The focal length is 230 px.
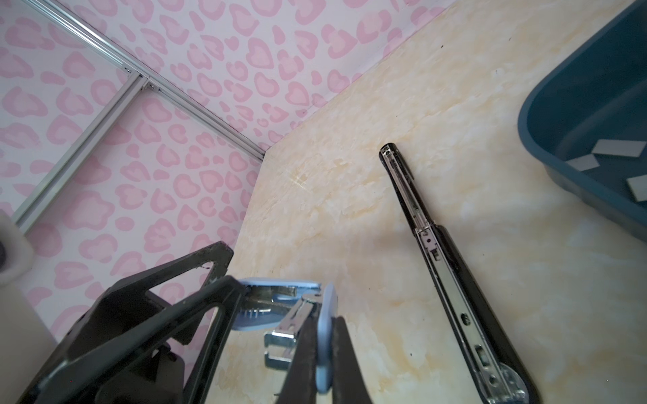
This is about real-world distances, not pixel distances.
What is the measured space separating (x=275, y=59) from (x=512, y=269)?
24.30 inches

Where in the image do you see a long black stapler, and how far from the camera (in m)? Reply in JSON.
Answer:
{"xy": [437, 266], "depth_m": 0.211}

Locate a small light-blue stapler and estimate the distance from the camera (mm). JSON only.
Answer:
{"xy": [280, 297], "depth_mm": 142}

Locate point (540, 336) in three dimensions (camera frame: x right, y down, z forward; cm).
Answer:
(16.1, 9.2, 16.6)

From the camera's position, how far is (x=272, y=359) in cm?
9.0

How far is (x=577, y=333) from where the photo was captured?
0.154 metres

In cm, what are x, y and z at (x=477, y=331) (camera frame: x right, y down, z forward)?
(11.7, 9.1, 16.9)

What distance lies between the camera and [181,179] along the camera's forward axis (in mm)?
676

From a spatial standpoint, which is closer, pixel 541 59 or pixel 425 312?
pixel 425 312

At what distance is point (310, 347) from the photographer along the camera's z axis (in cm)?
7.5

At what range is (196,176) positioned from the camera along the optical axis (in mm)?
706

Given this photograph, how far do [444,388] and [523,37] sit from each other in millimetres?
376

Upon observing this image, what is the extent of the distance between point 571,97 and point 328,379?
260 millimetres

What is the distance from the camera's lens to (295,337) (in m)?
0.090

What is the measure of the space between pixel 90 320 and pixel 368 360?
0.239 metres

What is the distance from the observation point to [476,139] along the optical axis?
265 mm

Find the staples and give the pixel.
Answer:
(602, 146)

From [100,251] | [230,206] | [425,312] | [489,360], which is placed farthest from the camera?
[230,206]

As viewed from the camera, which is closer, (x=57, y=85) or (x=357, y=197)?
(x=357, y=197)

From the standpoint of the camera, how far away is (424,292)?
0.774 feet
